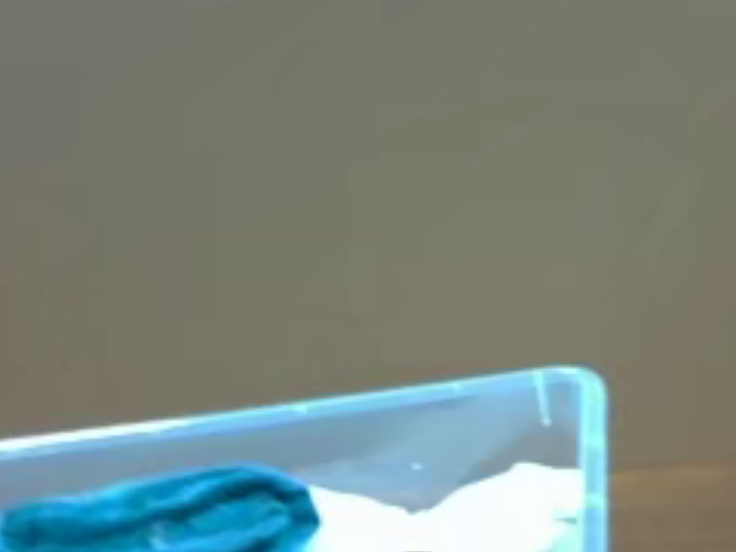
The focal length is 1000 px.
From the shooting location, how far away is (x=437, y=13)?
0.58 m

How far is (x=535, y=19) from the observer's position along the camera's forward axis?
56.8cm

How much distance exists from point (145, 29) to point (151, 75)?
0.089 feet

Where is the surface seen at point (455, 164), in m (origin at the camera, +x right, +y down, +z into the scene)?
(0.056, -0.068, 0.610)

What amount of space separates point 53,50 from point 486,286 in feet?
0.99

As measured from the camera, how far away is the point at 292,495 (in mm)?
430

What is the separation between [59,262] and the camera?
2.351 feet

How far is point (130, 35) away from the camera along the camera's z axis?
0.65 meters

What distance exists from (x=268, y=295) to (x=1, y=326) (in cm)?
19.9

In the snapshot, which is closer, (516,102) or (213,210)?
(516,102)

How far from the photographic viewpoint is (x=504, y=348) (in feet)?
2.11

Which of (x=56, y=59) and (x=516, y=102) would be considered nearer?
(x=516, y=102)

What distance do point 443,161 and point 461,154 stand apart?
0.040 ft

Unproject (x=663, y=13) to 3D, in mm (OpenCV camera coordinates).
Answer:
(167, -148, 545)

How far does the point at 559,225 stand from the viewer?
1.984ft

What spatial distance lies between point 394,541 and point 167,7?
0.37 m

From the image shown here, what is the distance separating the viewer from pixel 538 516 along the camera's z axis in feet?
1.36

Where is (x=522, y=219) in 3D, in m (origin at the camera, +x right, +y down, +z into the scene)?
(0.097, -0.035, 0.610)

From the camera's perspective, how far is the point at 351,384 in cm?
68.5

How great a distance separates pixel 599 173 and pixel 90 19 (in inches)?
12.63
